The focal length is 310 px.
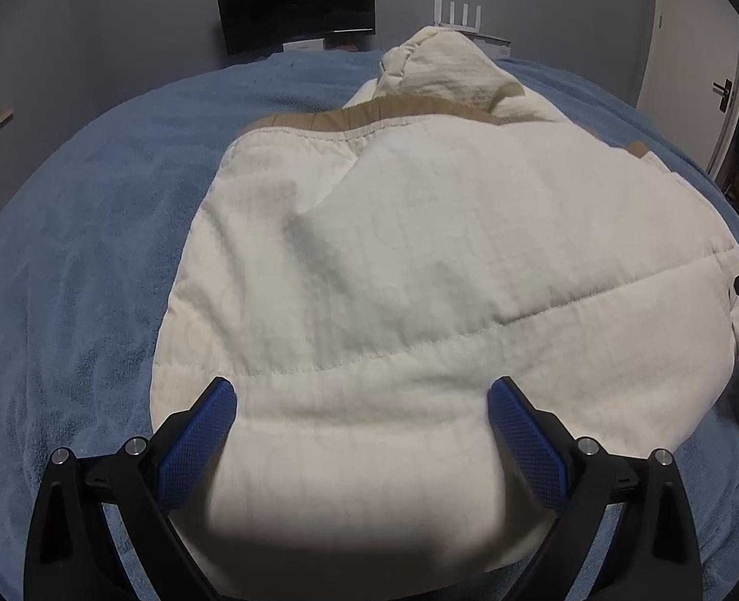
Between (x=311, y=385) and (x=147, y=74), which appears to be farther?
(x=147, y=74)

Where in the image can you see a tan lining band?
(388, 112)

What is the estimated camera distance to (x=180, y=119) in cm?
33.2

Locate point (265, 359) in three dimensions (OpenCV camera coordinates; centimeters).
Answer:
(-4.2, 2.4, 12.2)

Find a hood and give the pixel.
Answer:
(440, 68)

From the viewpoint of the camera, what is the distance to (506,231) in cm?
12.9

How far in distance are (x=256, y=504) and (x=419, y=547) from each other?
5.8 cm

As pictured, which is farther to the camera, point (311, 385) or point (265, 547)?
point (311, 385)

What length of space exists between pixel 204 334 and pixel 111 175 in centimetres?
29.5

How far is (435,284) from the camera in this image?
124 millimetres

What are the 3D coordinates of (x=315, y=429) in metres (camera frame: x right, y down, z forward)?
(-0.020, 0.048, 0.108)

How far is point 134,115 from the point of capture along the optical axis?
0.403 m

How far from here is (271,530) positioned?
8.3 cm

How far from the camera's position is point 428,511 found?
8.8 centimetres

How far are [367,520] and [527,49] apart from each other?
196.4cm

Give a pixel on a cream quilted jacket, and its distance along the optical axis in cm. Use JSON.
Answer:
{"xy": [414, 246], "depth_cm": 13.1}

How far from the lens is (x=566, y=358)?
0.352 feet

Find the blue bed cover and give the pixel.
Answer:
(84,266)

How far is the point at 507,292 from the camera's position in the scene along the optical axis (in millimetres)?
118

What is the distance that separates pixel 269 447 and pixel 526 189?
0.166 meters

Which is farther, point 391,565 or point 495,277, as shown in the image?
point 495,277
